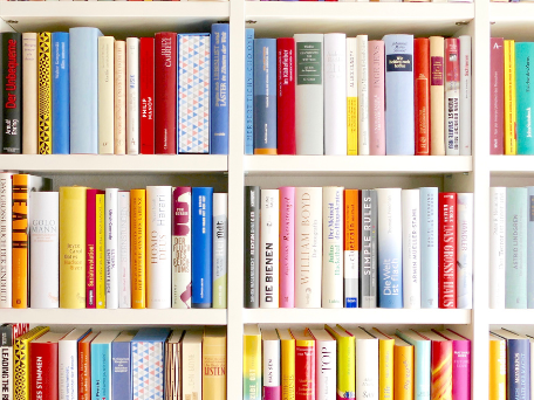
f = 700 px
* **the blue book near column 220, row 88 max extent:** 22.0 cm.
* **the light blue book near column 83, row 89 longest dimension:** 21.5 cm.
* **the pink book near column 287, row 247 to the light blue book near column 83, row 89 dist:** 43.8 cm.
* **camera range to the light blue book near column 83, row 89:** 118.5 cm.
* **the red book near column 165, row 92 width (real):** 3.6 cm.
